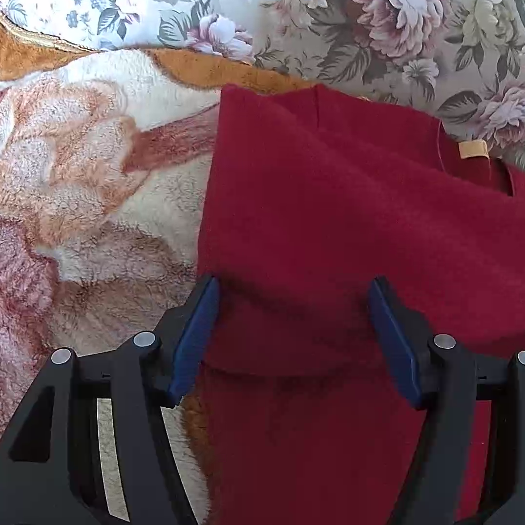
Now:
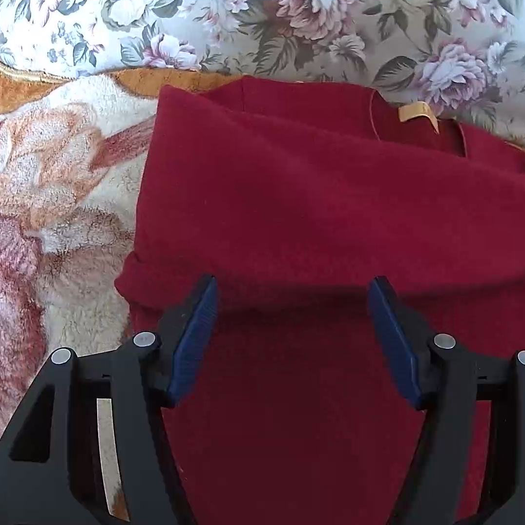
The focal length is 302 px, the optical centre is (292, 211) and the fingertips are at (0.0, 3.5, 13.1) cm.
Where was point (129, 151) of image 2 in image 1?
[177, 153]
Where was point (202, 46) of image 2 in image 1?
[262, 37]
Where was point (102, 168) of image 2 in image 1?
[139, 171]
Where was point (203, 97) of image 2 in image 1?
[275, 103]
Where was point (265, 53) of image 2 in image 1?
[333, 60]
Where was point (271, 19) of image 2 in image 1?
[349, 24]
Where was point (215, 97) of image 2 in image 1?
[286, 104]
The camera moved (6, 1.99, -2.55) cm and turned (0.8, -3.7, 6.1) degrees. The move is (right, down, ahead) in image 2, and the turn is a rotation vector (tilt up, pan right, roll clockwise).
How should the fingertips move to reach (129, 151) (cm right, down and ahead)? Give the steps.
Same point in image 1: (177, 153)
Lens distortion: too large to triangulate
Estimated depth: about 19.8 cm
Right of the camera: about -12.2 cm
Down from the camera: about -4.5 cm
From the fingertips = (right, down, depth) - fingertips = (-12.2, -4.5, 19.8) - (0.0, 3.5, 13.1) = (-12.2, -8.0, 6.7) cm
Is that point where the fingertips would close? no
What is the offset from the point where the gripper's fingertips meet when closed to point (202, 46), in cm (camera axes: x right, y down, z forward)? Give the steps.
Same point in image 1: (262, 37)
Lens distortion: too large to triangulate
Estimated depth: about 24.3 cm
Right of the camera: about -8.5 cm
Down from the camera: about -15.5 cm
From the fingertips = (right, down, depth) - fingertips = (-8.5, -15.5, 24.3) - (0.0, 3.5, 13.1) = (-8.5, -19.0, 11.2) cm
Is that point where the fingertips would close? no
